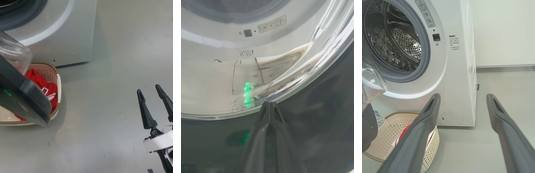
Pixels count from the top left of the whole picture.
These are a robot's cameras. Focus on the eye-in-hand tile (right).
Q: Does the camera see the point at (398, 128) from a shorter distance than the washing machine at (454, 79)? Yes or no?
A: No
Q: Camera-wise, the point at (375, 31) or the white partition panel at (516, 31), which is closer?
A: point at (375, 31)
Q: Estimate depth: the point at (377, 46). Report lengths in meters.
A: 0.551
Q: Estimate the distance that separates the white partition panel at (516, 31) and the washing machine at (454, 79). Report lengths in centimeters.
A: 64.9
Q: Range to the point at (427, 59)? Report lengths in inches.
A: 15.9
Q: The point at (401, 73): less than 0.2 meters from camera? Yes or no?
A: No
